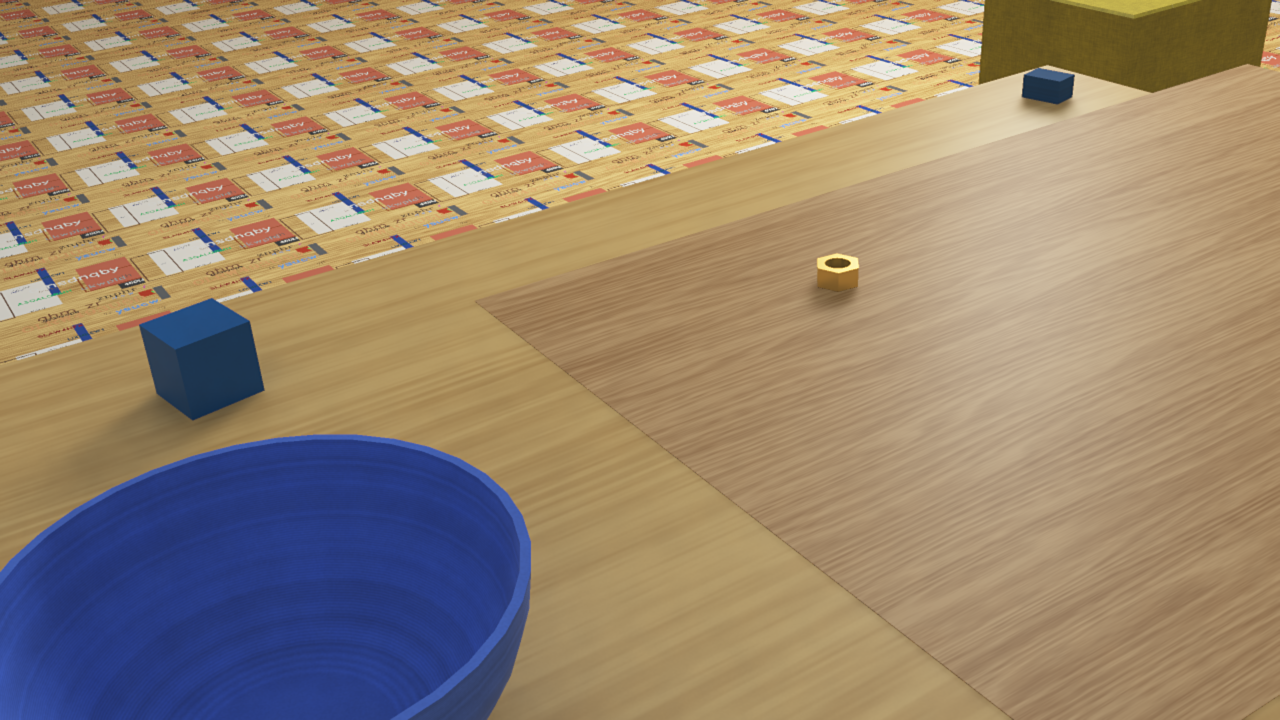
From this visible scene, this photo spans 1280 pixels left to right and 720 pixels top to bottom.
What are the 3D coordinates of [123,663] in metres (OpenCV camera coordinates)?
(-0.152, 0.089, 0.389)

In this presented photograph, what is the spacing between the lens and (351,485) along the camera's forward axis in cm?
41.9

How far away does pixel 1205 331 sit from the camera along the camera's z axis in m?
0.58

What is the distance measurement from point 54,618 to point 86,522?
0.03 meters

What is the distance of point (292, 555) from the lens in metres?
0.42

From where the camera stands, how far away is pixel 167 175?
2675 mm

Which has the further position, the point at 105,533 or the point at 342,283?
the point at 342,283

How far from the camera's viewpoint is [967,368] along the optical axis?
560 mm

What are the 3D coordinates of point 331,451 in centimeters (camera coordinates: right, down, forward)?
(-9.7, 2.9, 41.6)

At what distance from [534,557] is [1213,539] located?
0.759 ft

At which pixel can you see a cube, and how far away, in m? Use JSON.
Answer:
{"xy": [202, 358], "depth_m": 0.549}

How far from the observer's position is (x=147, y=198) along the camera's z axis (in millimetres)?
2565

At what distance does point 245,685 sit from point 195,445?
0.527ft

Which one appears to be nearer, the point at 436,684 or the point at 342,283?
the point at 436,684

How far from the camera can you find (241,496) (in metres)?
0.42

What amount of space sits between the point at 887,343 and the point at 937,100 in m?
0.35

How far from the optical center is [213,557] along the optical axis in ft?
1.36

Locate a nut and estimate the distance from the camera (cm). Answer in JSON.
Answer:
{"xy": [837, 272], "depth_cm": 62.6}

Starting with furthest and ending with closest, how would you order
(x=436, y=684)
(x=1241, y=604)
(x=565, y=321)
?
(x=565, y=321) > (x=1241, y=604) > (x=436, y=684)
